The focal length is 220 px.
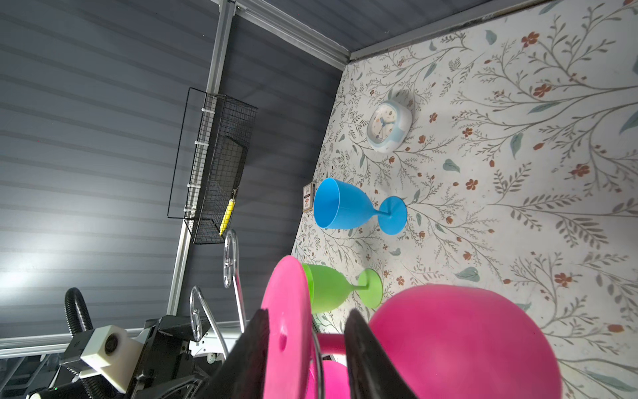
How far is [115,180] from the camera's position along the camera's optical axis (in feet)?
2.04

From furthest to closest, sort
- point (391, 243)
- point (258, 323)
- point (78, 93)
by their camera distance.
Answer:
point (78, 93) > point (391, 243) > point (258, 323)

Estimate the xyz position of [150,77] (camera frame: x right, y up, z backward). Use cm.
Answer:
(-41.1, 28.8, -58.6)

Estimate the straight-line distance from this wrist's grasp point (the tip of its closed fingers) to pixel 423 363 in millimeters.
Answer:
74

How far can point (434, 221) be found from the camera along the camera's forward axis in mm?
383

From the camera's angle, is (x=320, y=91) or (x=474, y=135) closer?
(x=474, y=135)

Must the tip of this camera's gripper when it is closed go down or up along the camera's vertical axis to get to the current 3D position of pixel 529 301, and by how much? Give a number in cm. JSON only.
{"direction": "down", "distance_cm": 6.8}

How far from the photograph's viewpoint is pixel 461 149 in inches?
14.27

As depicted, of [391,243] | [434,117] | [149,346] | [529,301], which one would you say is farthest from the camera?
[391,243]

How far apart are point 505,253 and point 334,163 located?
46.7 centimetres

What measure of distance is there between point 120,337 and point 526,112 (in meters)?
0.58

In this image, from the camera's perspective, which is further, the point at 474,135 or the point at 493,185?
the point at 474,135

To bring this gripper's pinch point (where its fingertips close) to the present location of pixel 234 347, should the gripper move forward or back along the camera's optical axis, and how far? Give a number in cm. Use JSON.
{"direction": "back", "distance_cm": 2.2}

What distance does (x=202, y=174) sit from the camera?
68.2cm

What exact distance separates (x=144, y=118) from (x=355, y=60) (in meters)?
0.63

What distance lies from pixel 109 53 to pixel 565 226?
89.6cm

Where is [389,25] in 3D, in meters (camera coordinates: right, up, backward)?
(0.199, 0.379, -0.535)

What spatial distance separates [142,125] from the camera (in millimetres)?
608

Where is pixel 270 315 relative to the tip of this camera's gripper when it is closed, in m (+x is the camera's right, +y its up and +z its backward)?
(-0.020, -0.014, -0.033)

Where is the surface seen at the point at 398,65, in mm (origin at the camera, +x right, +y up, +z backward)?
(211, 278, -514)

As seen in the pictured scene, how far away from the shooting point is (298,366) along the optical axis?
0.08 metres

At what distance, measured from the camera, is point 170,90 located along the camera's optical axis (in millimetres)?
611

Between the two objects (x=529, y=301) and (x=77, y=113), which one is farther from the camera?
(x=77, y=113)

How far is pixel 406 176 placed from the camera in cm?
44.9

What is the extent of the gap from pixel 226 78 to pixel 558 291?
778 mm

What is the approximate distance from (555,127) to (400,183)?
224 mm

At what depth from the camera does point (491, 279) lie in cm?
30.1
